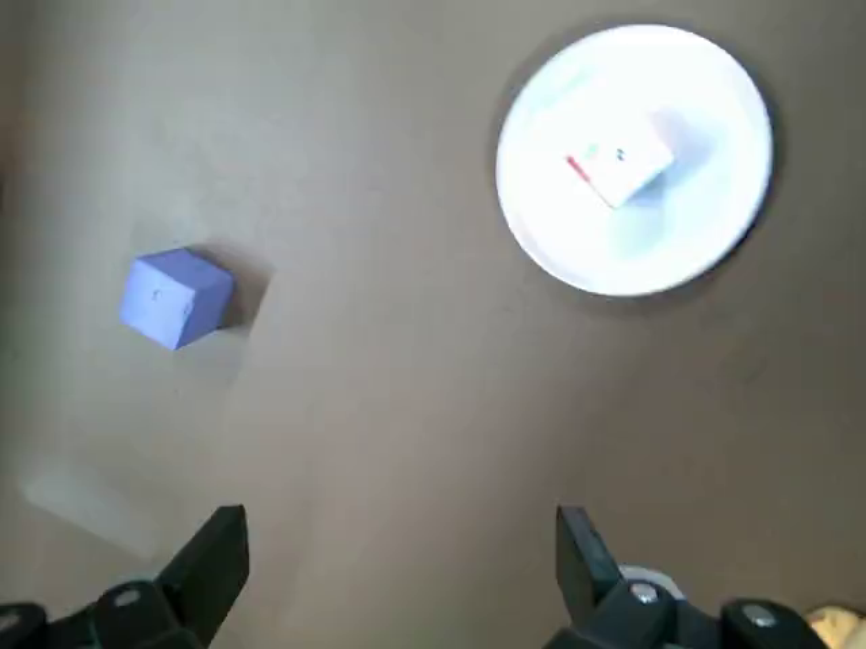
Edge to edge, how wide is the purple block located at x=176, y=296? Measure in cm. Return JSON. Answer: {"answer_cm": 8.3}
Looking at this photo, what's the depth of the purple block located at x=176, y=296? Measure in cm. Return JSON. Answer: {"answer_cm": 42.7}
